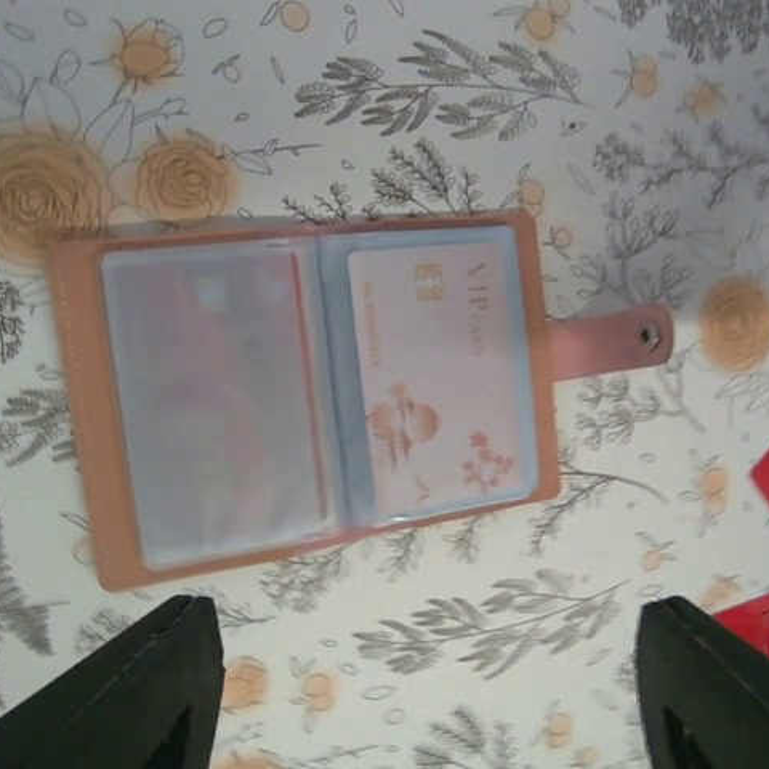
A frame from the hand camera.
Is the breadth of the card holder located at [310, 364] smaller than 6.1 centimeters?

No.

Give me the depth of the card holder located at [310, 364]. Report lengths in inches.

The card holder located at [310, 364] sits about 8.5 inches away.

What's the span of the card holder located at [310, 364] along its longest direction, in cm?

20.0 centimeters.

